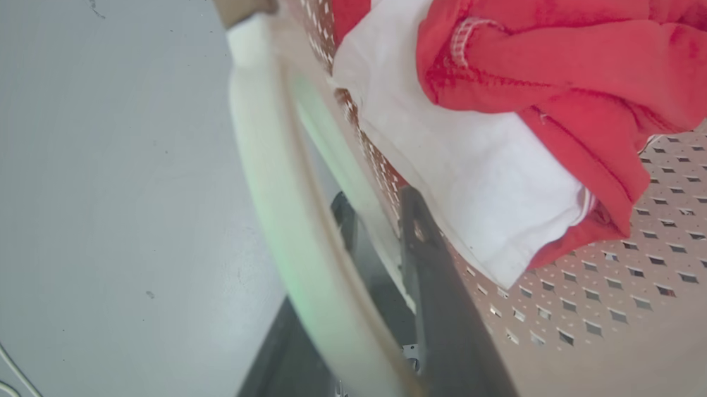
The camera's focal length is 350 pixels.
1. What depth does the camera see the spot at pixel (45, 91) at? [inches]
~18.0 inches
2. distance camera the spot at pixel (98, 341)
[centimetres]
~52.1 centimetres
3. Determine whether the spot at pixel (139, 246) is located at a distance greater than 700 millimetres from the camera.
no
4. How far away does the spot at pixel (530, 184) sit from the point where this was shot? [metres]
~0.158 metres
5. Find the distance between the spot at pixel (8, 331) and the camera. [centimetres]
~50.5 centimetres
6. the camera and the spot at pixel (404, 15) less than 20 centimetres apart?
yes
